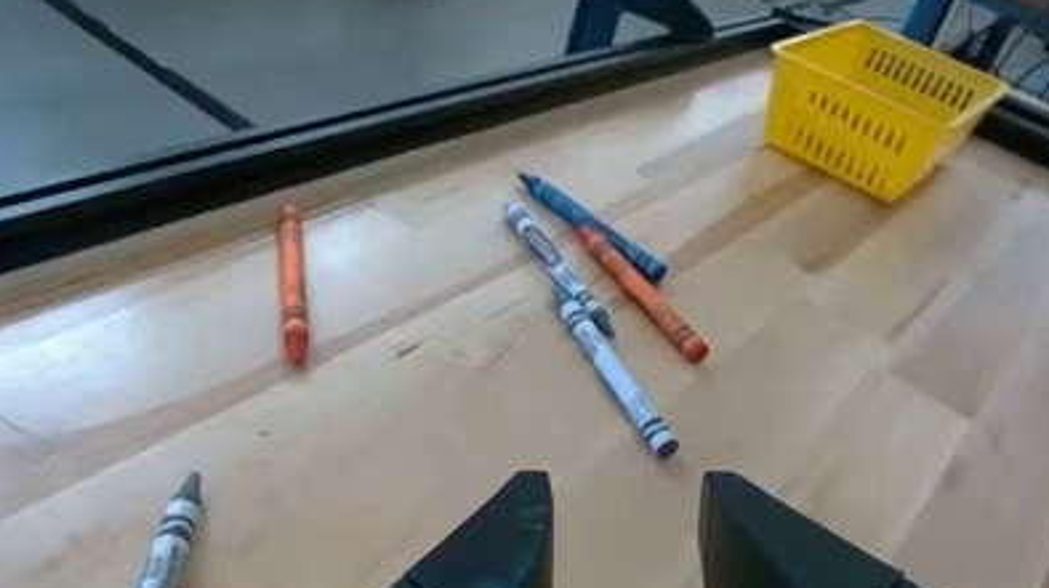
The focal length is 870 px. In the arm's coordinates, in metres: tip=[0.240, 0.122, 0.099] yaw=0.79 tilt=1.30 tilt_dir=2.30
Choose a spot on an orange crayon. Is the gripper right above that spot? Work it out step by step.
Orange crayon: at (291, 288)
Going straight down, the gripper lands: below the picture
Error right in the picture ≈ -0.085 m
Error up in the picture ≈ 0.185 m
Picture right, in the arm's axes = (cos(yaw), sin(yaw)) = (cos(0.79), sin(0.79)) = (0.704, 0.710)
Picture up, in the arm's axes = (-sin(yaw), cos(yaw)) = (-0.710, 0.704)
Move = error right · picture right + error up · picture up = -0.085 · (0.704, 0.710) + 0.185 · (-0.710, 0.704) = (-0.191, 0.070) m
Target = tip + move = (0.240, 0.122) + (-0.191, 0.070) = (0.049, 0.192) m
Length of the move = √((-0.191)² + 0.070²) = 0.203 m
Lined up (within 0.02 m)? 0.203 ≥ 0.02, so no
